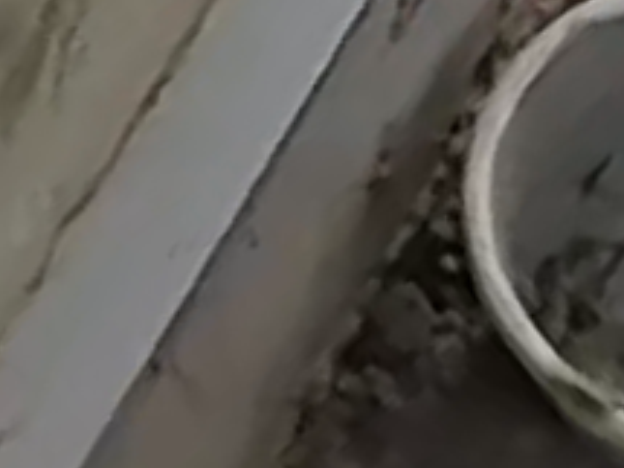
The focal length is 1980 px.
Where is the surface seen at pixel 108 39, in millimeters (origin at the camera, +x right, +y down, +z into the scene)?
(-69, -66, 671)

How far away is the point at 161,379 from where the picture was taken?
0.951 meters

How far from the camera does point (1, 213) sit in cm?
65.8

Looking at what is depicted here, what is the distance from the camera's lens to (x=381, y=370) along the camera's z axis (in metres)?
1.275

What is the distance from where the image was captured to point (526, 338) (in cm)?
107.2

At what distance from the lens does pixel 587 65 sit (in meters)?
1.340

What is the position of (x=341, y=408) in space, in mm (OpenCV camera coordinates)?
(19, 111, 1268)

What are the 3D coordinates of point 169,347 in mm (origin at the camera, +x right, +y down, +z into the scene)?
(-68, 54, 948)

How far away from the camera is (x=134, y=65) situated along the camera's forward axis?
2.323 ft

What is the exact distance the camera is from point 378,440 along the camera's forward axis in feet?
4.102

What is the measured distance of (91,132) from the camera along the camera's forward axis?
696 millimetres

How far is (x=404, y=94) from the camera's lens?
1120mm
